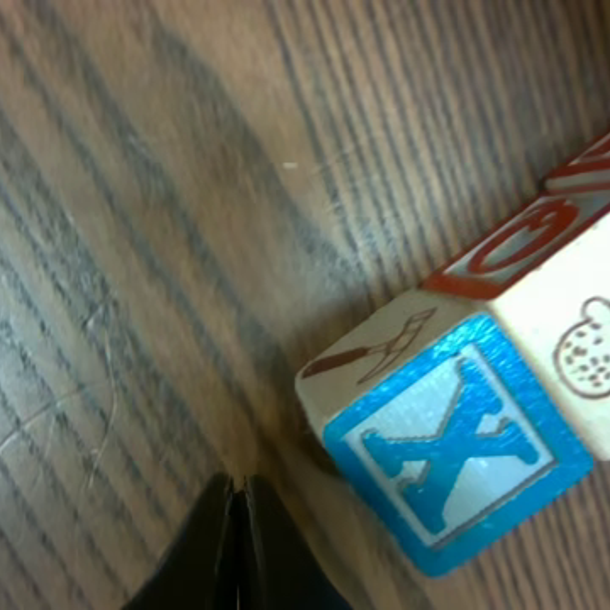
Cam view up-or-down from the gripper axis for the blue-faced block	Up
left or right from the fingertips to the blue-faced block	Right
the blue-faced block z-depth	3 in
